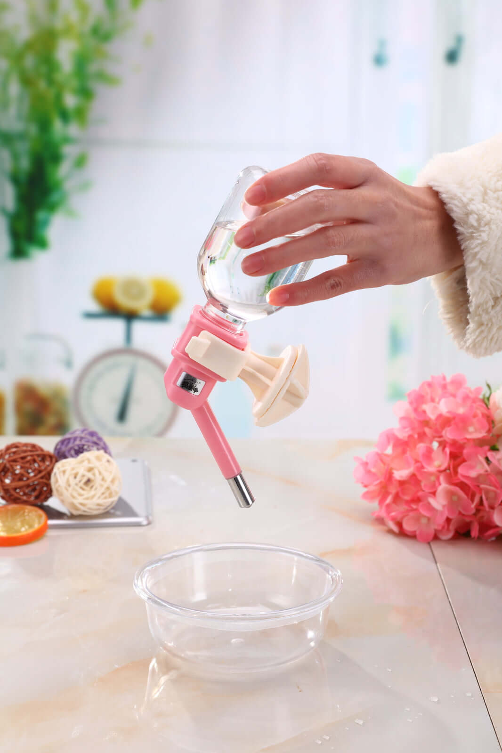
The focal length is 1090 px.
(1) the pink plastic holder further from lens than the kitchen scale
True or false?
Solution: false
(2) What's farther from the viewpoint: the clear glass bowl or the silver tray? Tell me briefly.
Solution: My answer is the silver tray.
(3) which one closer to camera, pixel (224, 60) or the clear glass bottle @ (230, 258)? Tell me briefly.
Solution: That would be the clear glass bottle @ (230, 258).
